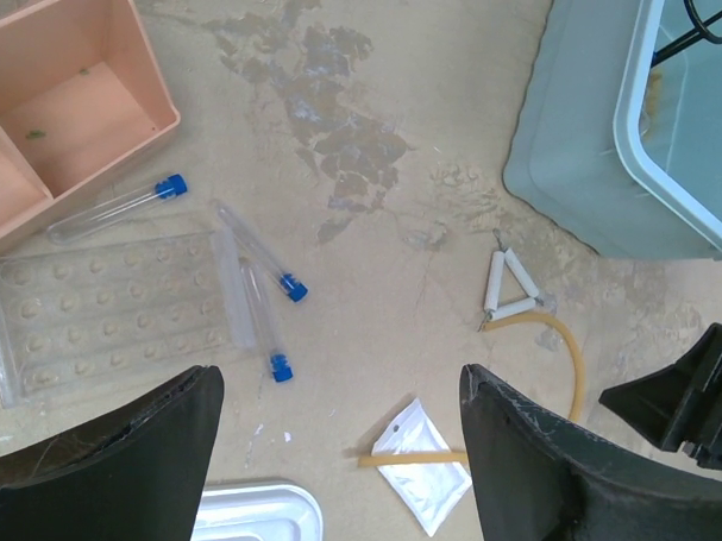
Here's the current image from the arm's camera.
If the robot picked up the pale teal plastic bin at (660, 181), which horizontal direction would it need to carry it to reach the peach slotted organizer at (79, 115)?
Left

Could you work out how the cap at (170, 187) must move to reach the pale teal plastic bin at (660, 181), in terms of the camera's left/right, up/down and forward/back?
Right by 32.1 centimeters, up by 0.9 centimeters, forward by 2.3 centimeters

